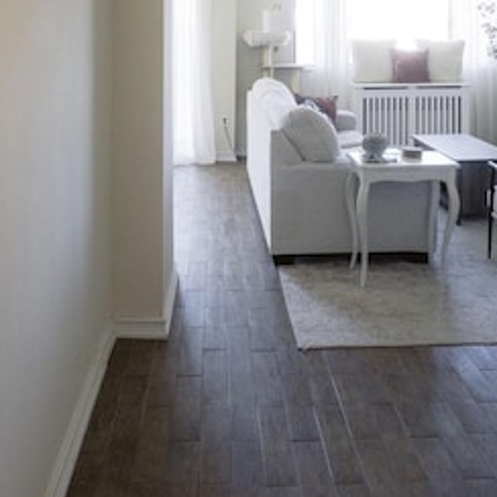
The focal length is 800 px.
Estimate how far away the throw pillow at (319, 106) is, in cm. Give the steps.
Edge pixels: (295, 98), (337, 98)
Actual span ~ 39.6 cm
Span in pixels = 337 - 295 = 42 px
Depth = focal length * actual span / span in pixels = 800 * 39.6 / 42 = 754.3 cm
